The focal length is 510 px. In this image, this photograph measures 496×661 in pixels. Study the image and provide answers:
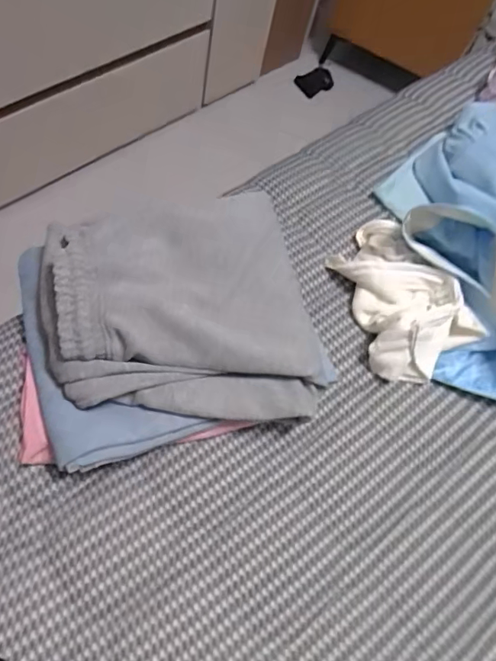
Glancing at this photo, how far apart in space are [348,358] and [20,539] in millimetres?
430

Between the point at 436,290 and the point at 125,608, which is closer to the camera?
the point at 125,608

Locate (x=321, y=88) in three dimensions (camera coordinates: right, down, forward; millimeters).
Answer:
(240, -804, 1666)

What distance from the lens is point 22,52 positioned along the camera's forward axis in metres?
0.997

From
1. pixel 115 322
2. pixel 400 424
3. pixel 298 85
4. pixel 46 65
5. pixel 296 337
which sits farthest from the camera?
pixel 298 85

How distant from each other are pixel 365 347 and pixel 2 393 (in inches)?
17.70

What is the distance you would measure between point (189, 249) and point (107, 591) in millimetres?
369

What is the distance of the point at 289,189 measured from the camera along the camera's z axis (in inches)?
30.41

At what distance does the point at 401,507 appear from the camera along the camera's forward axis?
0.614 metres

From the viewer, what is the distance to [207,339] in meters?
0.536

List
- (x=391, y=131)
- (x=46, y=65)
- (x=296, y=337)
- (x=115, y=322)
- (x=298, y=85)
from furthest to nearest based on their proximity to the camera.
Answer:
(x=298, y=85)
(x=46, y=65)
(x=391, y=131)
(x=296, y=337)
(x=115, y=322)

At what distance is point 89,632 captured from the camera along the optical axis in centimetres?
50.1

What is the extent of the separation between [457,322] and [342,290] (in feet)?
0.484

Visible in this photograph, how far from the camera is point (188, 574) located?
537mm

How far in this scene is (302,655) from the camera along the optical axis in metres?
0.533

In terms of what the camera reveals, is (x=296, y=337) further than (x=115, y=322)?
Yes

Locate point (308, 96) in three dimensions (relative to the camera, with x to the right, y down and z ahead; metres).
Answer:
(0.200, -0.789, 1.684)

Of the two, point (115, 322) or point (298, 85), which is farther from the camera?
point (298, 85)

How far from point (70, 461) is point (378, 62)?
5.506 ft

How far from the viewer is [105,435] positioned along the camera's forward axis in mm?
522

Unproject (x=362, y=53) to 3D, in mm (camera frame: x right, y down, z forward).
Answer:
(377, -921, 1672)

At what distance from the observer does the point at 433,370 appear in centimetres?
67.4

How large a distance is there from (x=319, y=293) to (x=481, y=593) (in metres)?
0.379
